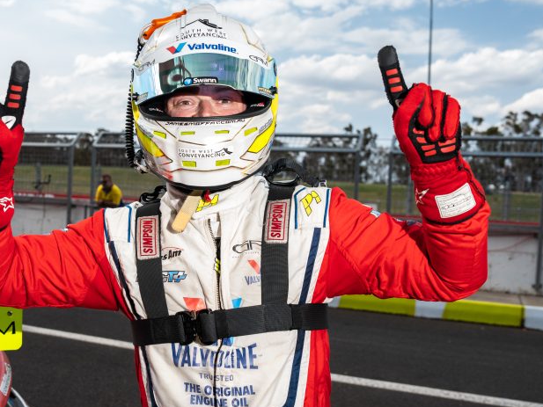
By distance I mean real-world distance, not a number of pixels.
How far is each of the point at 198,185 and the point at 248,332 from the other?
407mm

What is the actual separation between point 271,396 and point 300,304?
25 centimetres

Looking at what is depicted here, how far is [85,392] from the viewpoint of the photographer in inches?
177

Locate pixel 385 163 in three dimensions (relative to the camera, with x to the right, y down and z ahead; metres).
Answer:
(1.61, -0.55, 9.66)

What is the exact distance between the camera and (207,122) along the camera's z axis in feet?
5.81

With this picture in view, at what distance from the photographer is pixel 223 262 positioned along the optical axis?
67.1 inches

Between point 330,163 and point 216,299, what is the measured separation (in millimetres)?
8419

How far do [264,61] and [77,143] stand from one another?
10.0 metres

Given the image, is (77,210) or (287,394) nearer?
(287,394)

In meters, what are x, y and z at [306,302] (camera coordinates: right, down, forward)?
(0.09, 0.26, 1.74)

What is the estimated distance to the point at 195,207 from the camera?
1.74 metres

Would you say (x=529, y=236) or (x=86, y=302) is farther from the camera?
(x=529, y=236)

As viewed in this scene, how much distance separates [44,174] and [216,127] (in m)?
10.5

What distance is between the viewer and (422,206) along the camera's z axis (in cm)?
159

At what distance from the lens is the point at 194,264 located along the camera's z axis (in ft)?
5.61

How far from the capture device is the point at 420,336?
22.5 feet

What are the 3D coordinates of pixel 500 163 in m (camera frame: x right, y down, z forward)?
(3.11, -0.53, 9.45)

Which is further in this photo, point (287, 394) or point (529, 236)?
point (529, 236)

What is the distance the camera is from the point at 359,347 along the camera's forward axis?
20.4 ft

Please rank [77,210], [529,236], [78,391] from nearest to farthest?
1. [78,391]
2. [529,236]
3. [77,210]

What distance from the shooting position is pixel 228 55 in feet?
6.02

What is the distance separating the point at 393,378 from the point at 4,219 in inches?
167

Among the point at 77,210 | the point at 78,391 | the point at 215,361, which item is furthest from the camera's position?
the point at 77,210
